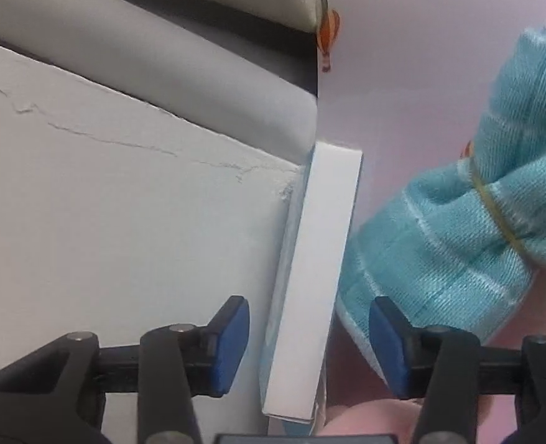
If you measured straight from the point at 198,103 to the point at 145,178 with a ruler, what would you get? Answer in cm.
4.1
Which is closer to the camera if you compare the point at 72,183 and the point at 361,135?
point at 72,183
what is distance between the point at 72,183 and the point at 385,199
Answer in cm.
13.1
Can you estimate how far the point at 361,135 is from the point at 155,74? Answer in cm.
10.1
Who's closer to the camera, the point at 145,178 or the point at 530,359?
point at 530,359
